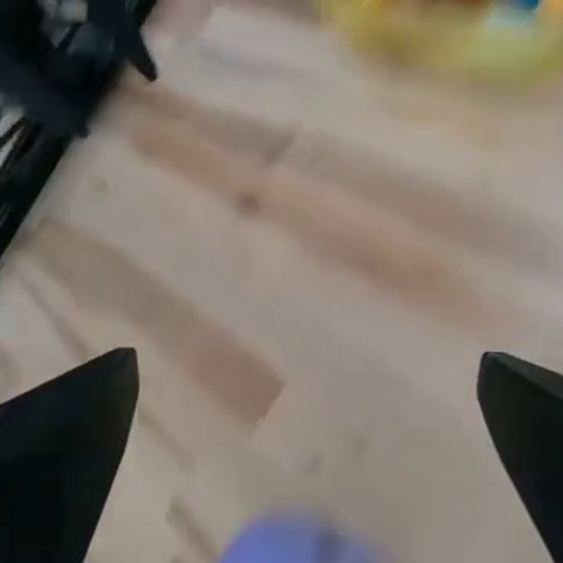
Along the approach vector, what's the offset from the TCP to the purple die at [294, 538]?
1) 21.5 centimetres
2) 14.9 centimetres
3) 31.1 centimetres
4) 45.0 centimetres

2) 14.9 centimetres

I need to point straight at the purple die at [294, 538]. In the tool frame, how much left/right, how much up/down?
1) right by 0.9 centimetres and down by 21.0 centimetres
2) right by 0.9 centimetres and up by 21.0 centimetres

1) right by 0.9 centimetres and down by 21.0 centimetres

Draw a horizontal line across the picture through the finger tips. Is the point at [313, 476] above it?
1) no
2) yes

1) no

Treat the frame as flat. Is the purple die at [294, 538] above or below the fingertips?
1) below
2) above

1) below

